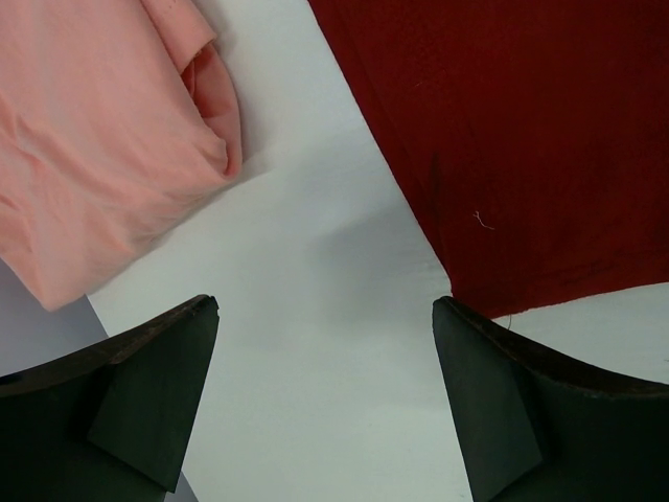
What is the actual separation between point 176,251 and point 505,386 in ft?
0.712

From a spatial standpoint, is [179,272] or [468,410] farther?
[179,272]

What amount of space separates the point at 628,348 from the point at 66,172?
0.269 metres

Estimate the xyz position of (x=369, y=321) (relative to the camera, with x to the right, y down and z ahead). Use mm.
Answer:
(16, 31, 200)

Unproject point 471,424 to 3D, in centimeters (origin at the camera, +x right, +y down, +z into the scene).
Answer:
(3.5, 4.4, 10.6)

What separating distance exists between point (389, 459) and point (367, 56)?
0.204m

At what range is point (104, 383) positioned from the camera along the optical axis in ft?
0.264

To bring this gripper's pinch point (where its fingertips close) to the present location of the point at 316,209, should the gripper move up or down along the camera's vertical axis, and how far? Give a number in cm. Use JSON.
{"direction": "up", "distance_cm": 3.8}

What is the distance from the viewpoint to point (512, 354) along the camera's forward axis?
3.44 inches

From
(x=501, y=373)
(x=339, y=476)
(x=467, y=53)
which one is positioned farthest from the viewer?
(x=339, y=476)

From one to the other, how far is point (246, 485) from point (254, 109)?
277mm

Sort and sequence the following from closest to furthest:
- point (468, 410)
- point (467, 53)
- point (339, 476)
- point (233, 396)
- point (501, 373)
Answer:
point (501, 373), point (468, 410), point (467, 53), point (339, 476), point (233, 396)

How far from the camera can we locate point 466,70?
5.41 inches

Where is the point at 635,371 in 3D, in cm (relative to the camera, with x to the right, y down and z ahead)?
(11.0, 4.3, 15.0)

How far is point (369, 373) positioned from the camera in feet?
0.697

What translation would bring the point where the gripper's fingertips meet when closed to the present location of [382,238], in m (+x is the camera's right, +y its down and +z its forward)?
(0.026, -0.024, 0.031)

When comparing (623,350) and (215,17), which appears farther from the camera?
(215,17)

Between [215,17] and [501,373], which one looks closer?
[501,373]

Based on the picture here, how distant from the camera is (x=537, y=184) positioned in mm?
140

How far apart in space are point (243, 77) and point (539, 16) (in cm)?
12.2

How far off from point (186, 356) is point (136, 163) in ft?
0.351

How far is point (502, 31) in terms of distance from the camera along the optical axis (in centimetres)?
12.8

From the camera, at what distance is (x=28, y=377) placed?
0.251ft

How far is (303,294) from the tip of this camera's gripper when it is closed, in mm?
66

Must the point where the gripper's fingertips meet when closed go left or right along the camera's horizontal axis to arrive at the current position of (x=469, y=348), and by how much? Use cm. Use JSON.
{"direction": "right", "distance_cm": 4.1}

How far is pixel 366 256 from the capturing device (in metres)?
0.188

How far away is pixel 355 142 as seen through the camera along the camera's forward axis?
0.170 m
